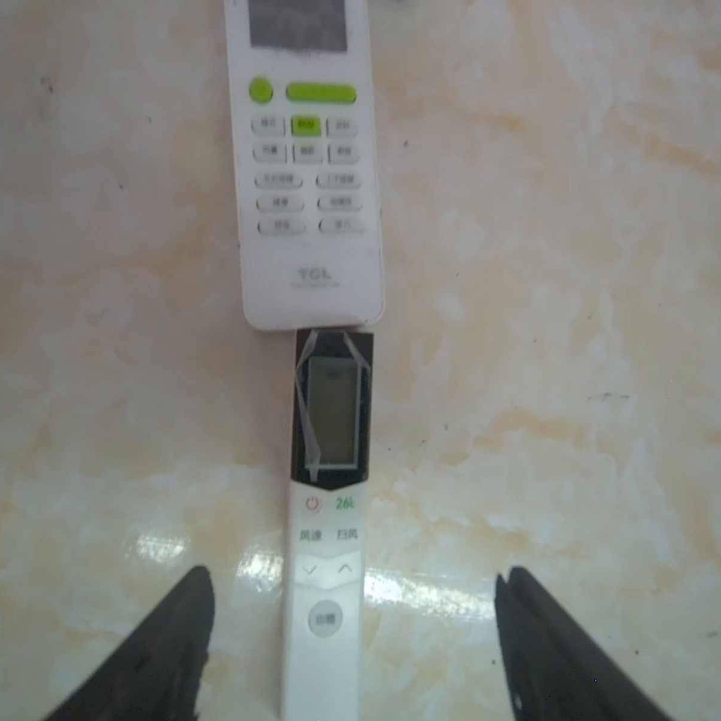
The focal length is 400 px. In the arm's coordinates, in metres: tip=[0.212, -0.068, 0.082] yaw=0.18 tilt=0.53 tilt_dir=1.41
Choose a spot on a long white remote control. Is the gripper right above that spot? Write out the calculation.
Long white remote control: pixel (298, 43)
Spot straight below the gripper: (321, 516)
Gap right in the picture ≈ -0.007 m
Gap up in the picture ≈ 0.166 m
Picture right, in the arm's axes = (cos(yaw), sin(yaw)) = (cos(0.18), sin(0.18)) = (0.984, 0.179)
Picture up, in the arm's axes = (-sin(yaw), cos(yaw)) = (-0.179, 0.984)
Move = gap right × picture right + gap up × picture up = -0.007 × (0.984, 0.179) + 0.166 × (-0.179, 0.984) = (-0.037, 0.162) m
Target = tip + move = (0.212, -0.068) + (-0.037, 0.162) = (0.175, 0.094) m
Length of the move = √((-0.037)² + 0.162²) = 0.166 m
Lined up (within 0.02 m)? 0.166 ≥ 0.02, so no
